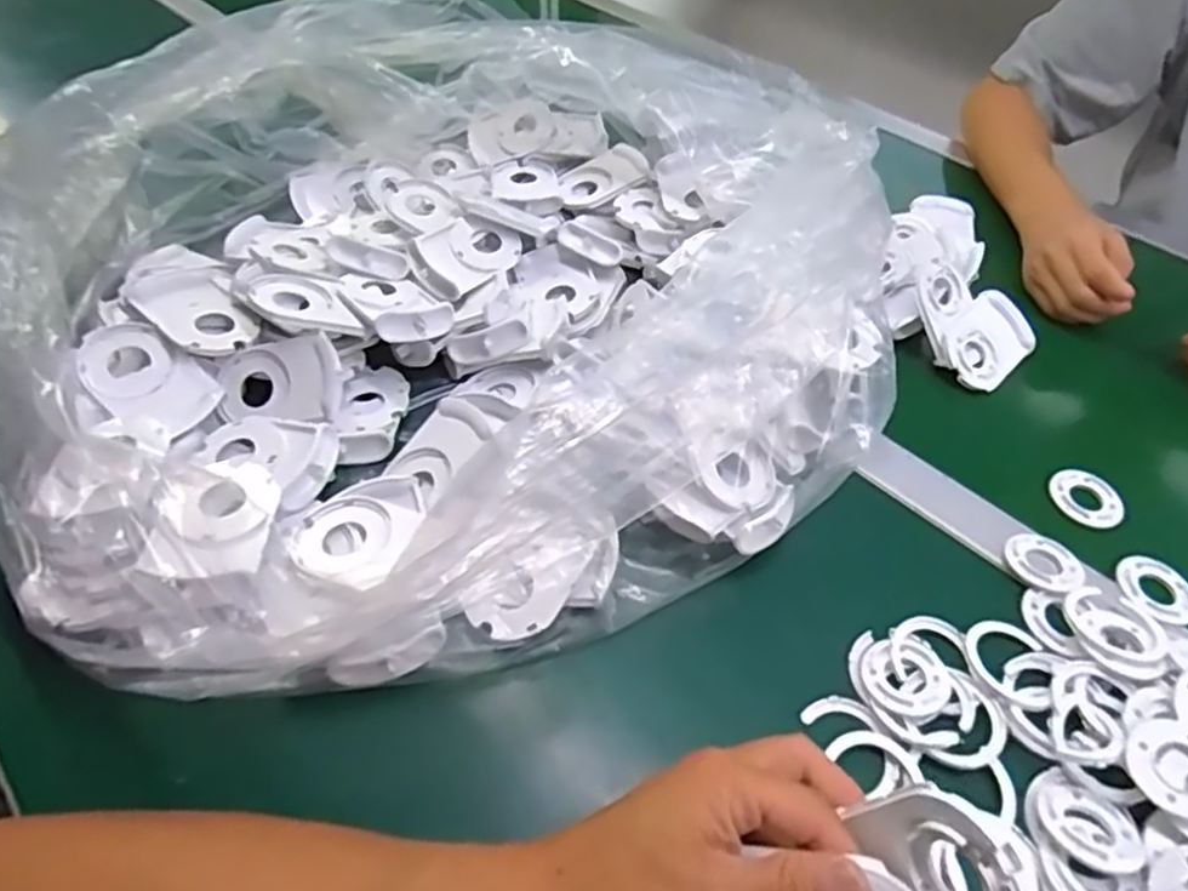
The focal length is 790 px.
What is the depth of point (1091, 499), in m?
0.514
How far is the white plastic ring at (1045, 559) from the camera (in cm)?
47.3
